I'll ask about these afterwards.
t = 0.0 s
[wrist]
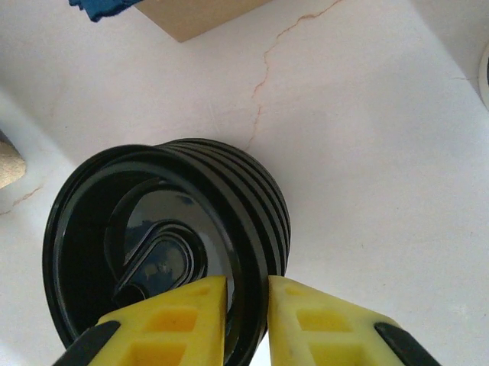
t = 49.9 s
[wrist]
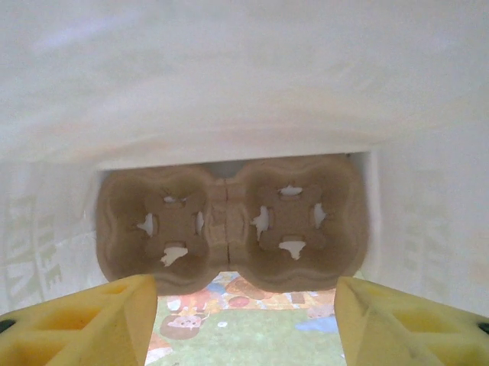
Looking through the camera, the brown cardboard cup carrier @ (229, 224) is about 0.24 m away.
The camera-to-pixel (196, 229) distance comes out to 0.27 m.
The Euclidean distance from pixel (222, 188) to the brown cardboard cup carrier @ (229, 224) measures 0.03 m.
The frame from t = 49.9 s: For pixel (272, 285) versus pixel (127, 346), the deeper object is pixel (272, 285).
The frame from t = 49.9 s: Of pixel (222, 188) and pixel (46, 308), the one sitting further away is pixel (222, 188).
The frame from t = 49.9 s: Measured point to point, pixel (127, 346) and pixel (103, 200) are 0.18 m apart.
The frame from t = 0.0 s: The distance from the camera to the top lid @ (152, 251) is 0.13 m.
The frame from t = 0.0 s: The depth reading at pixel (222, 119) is 0.16 m.
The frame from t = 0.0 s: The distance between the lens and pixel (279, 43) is 0.15 m.
